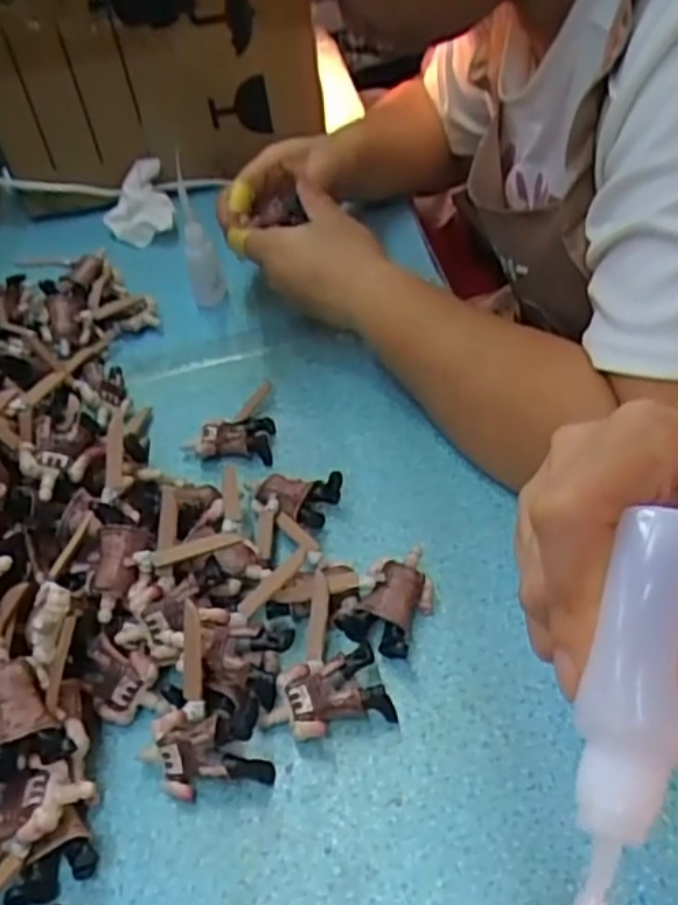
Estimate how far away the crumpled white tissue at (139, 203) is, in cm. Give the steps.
Edges: (141, 158), (141, 248)
Physical size ≈ 8.7 cm
Apparent size = 248 - 158 = 90 px
Focal length ≈ 790 px
Depth = focal length * physical size / apparent size = 790 * 8.7 / 90 = 76.4 cm
